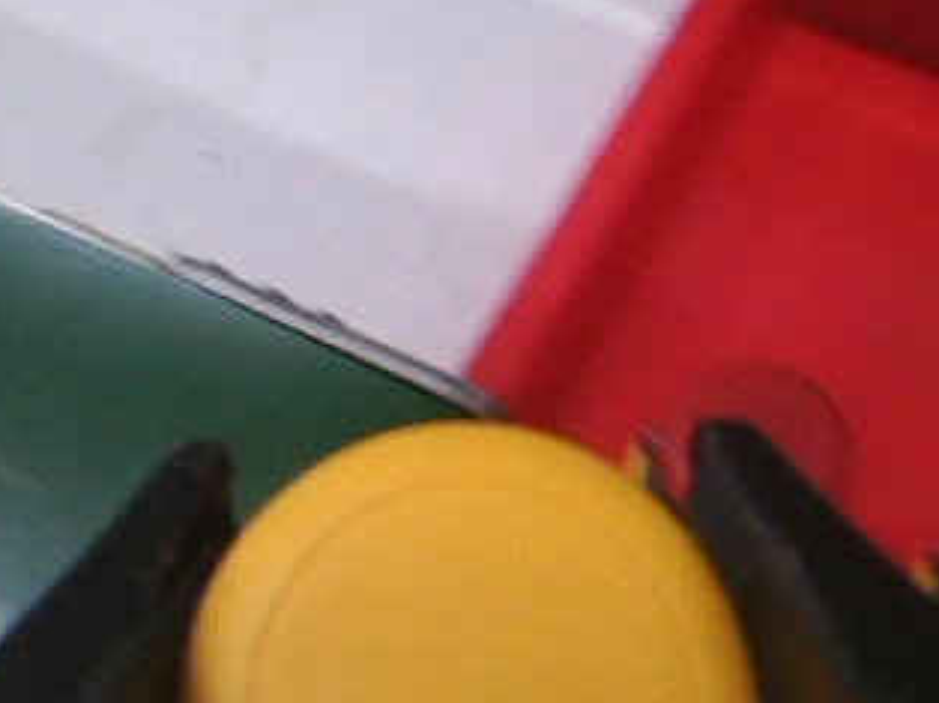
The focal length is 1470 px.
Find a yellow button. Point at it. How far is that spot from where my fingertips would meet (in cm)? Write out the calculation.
Where the fingertips would meet: pixel (489, 549), depth ≈ 11.7 cm
Yellow button: pixel (470, 674), depth ≈ 8.8 cm
Forward = object depth - fingertip depth = 8.8 - 11.7 = -2.9 cm
Right of the fingertips ≈ -0.2 cm
Down from the fingertips ≈ 0.0 cm
Straight-line distance = √(forward² + right² + down²) = √((-2.9)² + (-0.2)² + 0.0²) = 2.9 cm
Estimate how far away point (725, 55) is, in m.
0.404
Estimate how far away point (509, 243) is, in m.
0.395
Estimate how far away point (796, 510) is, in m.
0.097
